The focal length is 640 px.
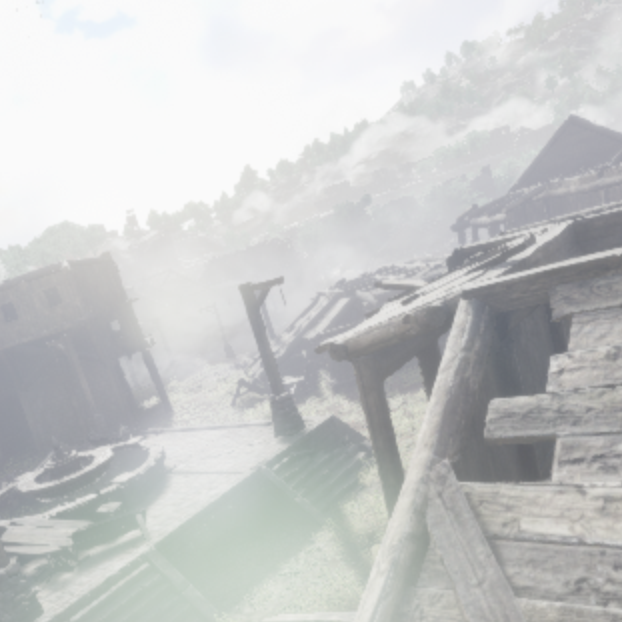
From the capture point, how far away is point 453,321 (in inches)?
392

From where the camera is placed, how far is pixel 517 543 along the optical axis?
6363 mm

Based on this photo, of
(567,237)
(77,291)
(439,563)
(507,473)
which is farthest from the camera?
(77,291)

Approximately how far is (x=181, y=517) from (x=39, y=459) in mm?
19177

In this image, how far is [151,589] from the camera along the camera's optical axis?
12889mm

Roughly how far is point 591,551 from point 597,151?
4206cm

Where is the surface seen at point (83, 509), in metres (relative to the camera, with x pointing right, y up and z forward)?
(-6.09, -5.33, 15.93)

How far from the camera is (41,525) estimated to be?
1486 centimetres

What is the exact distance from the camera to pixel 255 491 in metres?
16.7

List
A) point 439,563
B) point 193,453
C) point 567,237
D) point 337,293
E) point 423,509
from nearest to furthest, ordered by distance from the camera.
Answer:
point 439,563, point 423,509, point 567,237, point 193,453, point 337,293

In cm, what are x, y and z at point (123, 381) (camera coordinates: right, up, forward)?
(-1188, -446, 3863)

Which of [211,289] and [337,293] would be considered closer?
[337,293]

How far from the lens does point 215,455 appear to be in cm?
1945

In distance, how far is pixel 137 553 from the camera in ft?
44.1

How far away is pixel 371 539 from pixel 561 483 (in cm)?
918

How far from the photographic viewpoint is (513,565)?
6204 mm

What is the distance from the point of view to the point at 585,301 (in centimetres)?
833

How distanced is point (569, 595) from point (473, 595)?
76cm

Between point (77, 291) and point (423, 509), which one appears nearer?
point (423, 509)

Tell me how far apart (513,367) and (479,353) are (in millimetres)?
892

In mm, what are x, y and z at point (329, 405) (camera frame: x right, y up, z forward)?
(614, -4087, 27463)

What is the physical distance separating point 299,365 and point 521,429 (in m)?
29.7
